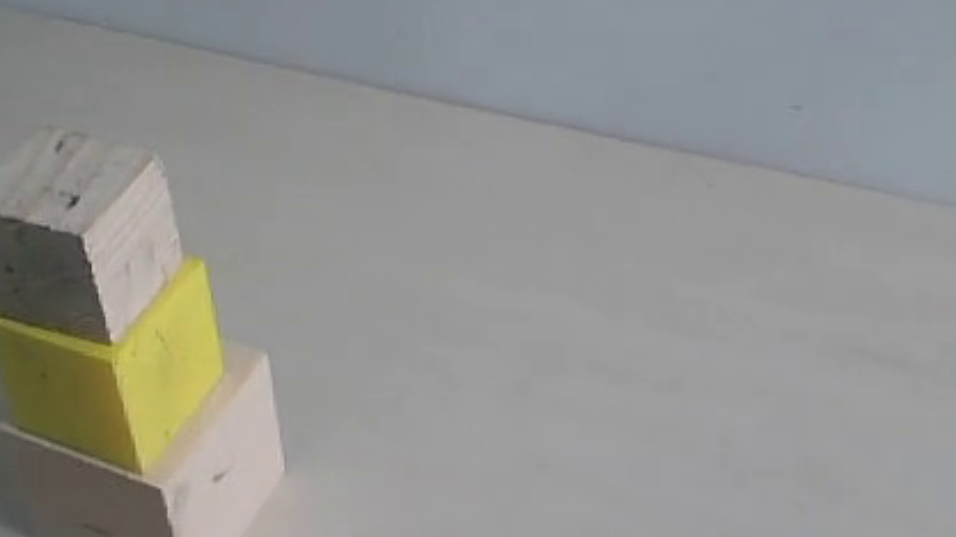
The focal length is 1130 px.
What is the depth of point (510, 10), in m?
0.689
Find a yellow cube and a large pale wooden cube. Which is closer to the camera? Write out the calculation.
Yellow cube: pixel (118, 400), depth: about 40.1 cm
Large pale wooden cube: pixel (163, 528), depth: about 44.2 cm
Compare the depths: 40.1 < 44.2
Closer to the camera: yellow cube
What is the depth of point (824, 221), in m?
0.644
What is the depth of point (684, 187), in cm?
67.2
